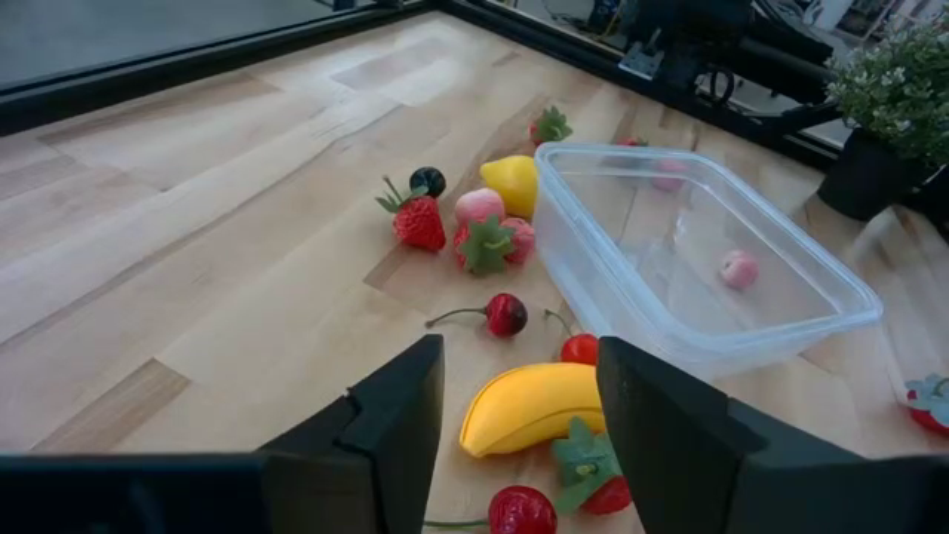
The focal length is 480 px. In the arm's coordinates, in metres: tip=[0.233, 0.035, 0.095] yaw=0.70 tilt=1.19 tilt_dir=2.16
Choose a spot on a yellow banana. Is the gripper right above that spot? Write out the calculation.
Yellow banana: at (541, 393)
Where the gripper would land: (439, 518)
Error right in the image: about 0.038 m
Error up in the image: about 0.048 m
Image right, in the arm's axes = (cos(yaw), sin(yaw)) = (cos(0.70), sin(0.70)) = (0.765, 0.644)
Image up, in the arm's axes = (-sin(yaw), cos(yaw)) = (-0.644, 0.765)
Move = error right * image right + error up * image up = 0.038 * (0.765, 0.644) + 0.048 * (-0.644, 0.765) = (-0.002, 0.061) m
Target = tip + move = (0.233, 0.035) + (-0.002, 0.061) = (0.231, 0.096) m
Distance to move = sqrt((-0.002)^2 + 0.061^2) = 0.061 m
Lined up (within 0.02 m)? 0.061 >= 0.02, so no
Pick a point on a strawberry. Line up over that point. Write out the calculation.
Strawberry: at (417, 223)
Where the gripper would land: (439, 518)
Error right in the image: about -0.025 m
Error up in the image: about 0.149 m
Image right, in the arm's axes = (cos(yaw), sin(yaw)) = (cos(0.70), sin(0.70)) = (0.765, 0.644)
Image up, in the arm's axes = (-sin(yaw), cos(yaw)) = (-0.644, 0.765)
Move = error right * image right + error up * image up = -0.025 * (0.765, 0.644) + 0.149 * (-0.644, 0.765) = (-0.115, 0.098) m
Target = tip + move = (0.233, 0.035) + (-0.115, 0.098) = (0.118, 0.133) m
Distance to move = sqrt((-0.115)^2 + 0.098^2) = 0.151 m
Lined up before moving (within 0.02 m)? 0.151 >= 0.02, so no
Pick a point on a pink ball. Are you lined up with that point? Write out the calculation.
Pink ball: at (479, 205)
Where the gripper would land: (439, 518)
Error right in the image: about 0.012 m
Error up in the image: about 0.178 m
Image right, in the arm's axes = (cos(yaw), sin(yaw)) = (cos(0.70), sin(0.70)) = (0.765, 0.644)
Image up, in the arm's axes = (-sin(yaw), cos(yaw)) = (-0.644, 0.765)
Move = error right * image right + error up * image up = 0.012 * (0.765, 0.644) + 0.178 * (-0.644, 0.765) = (-0.105, 0.144) m
Target = tip + move = (0.233, 0.035) + (-0.105, 0.144) = (0.128, 0.179) m
Distance to move = sqrt((-0.105)^2 + 0.144^2) = 0.178 m
Lined up (within 0.02 m)? 0.178 >= 0.02, so no
